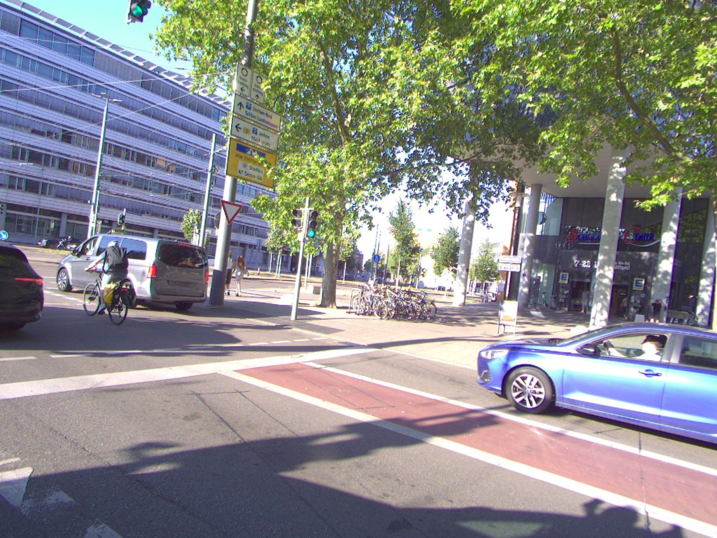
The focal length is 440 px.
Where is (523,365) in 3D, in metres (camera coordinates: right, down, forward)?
(2.33, 1.32, 6.21)

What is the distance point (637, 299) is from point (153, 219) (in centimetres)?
5959

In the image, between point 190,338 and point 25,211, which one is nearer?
point 190,338

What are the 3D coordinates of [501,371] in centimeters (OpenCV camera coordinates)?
(208, 143, 640)

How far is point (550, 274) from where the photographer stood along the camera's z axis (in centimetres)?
3961

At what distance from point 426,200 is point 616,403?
1313 cm

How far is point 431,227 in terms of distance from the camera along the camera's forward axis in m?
49.5

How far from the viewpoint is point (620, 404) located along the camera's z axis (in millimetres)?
5619

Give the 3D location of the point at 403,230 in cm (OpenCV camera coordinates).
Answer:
(381, -316, 3802)

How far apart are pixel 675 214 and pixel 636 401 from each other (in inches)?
1069

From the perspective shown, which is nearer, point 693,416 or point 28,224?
point 693,416

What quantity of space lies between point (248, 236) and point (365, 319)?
6775 centimetres

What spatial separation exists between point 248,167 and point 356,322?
20.5 feet

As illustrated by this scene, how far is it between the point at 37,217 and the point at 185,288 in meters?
54.3

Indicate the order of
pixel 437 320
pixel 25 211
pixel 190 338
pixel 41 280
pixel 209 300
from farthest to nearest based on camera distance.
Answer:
pixel 25 211 → pixel 437 320 → pixel 209 300 → pixel 190 338 → pixel 41 280

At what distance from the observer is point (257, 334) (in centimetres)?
1042

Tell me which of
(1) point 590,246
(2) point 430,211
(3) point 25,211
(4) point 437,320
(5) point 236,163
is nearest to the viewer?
(5) point 236,163

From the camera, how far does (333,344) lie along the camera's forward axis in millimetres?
10171

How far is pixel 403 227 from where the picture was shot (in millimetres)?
38003

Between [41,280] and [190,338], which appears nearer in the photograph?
[41,280]

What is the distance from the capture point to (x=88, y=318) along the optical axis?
365 inches

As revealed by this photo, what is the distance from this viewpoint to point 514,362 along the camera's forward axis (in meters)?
6.28

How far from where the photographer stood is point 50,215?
5454 centimetres
